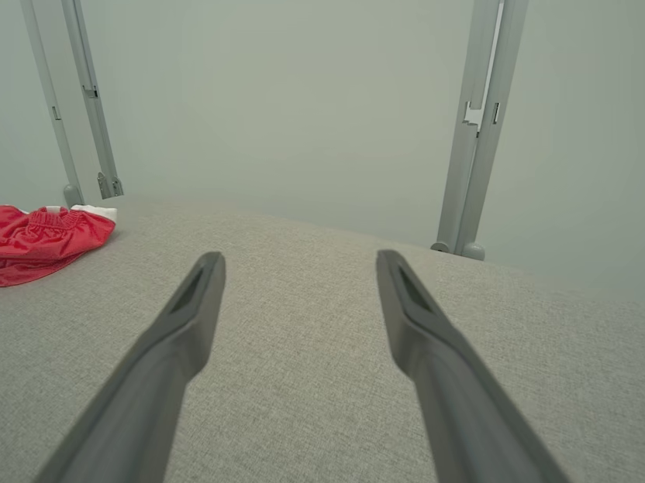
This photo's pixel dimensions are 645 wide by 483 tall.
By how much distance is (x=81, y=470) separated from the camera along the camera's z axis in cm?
5.2

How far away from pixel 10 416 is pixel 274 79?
73.1 centimetres

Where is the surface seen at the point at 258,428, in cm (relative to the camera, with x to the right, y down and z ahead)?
(-4.1, 12.1, 24.8)

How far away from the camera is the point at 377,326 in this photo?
33.5 centimetres

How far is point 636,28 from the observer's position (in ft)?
1.785

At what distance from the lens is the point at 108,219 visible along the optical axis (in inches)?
18.48

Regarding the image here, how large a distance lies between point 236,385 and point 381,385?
0.340 ft

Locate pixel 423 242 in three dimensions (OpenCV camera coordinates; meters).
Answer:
(0.205, 0.002, 0.802)

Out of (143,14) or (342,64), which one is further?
(143,14)

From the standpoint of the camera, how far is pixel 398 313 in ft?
0.293

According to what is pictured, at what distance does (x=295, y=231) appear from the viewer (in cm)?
51.7

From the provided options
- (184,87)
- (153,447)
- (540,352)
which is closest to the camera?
(153,447)

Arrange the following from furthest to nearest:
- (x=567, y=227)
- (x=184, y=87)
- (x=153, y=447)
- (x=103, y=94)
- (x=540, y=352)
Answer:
1. (x=103, y=94)
2. (x=184, y=87)
3. (x=567, y=227)
4. (x=540, y=352)
5. (x=153, y=447)

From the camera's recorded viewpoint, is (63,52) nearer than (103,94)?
Yes

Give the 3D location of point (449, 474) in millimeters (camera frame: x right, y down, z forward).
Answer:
(21, 39, 66)

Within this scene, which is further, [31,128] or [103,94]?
[103,94]

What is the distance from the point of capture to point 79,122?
1050 millimetres

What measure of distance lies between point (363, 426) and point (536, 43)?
0.628 metres

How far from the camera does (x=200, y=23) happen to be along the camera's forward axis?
0.818 m

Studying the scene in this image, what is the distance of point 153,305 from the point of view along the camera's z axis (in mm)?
354

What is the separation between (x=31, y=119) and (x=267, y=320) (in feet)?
3.283

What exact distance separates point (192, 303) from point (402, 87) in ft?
2.290

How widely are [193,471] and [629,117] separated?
28.37 inches
